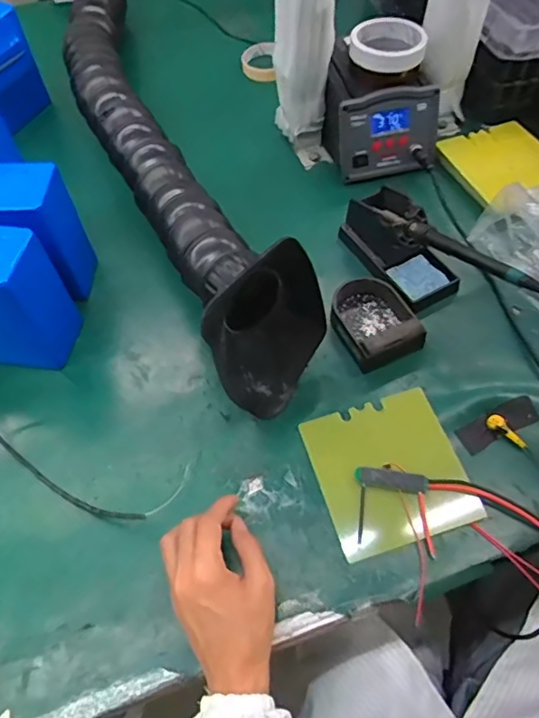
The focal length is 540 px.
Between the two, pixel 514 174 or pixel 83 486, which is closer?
pixel 83 486

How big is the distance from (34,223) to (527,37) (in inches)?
26.45

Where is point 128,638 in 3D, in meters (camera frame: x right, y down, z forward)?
(-0.119, 0.237, 0.454)

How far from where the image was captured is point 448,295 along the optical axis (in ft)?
2.111

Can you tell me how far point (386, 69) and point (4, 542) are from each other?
0.703 meters

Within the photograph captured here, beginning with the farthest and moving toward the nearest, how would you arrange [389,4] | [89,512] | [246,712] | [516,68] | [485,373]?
1. [389,4]
2. [516,68]
3. [485,373]
4. [89,512]
5. [246,712]

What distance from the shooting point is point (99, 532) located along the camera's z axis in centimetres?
49.6

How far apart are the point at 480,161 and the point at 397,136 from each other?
0.174 metres

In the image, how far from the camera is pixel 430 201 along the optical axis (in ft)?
2.297

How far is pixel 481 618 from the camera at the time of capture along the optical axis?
660 mm

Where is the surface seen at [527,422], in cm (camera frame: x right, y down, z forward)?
(25.9, 6.4, 53.7)

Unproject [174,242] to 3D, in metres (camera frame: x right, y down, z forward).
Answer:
(-0.099, -0.120, 0.554)

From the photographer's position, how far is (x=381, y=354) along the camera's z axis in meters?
0.580

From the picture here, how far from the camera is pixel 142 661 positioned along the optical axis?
0.443 m

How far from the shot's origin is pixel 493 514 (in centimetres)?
49.6

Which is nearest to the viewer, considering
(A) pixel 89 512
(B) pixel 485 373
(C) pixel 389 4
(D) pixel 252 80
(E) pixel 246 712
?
(E) pixel 246 712

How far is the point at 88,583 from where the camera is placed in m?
0.475

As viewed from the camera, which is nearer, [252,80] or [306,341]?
[306,341]

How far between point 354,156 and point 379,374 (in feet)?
1.090

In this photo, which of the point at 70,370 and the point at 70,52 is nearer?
the point at 70,370

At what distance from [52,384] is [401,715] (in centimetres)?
49.1

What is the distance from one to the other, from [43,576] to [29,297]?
260mm

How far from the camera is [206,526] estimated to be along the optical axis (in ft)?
1.435
